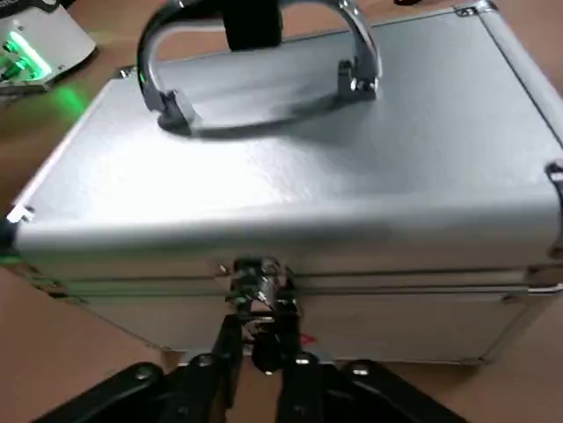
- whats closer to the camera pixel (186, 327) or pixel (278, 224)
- Pixel (278, 224)
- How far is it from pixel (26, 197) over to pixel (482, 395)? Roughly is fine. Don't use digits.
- Twenty-eight centimetres
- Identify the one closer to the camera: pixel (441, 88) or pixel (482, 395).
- Pixel (441, 88)
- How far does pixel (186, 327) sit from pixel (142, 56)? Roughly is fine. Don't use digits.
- Fifteen centimetres
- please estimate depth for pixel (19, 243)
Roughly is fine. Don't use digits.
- Fourteen centimetres
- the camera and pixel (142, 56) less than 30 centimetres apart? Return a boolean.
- True
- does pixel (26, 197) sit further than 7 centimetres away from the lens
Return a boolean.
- True
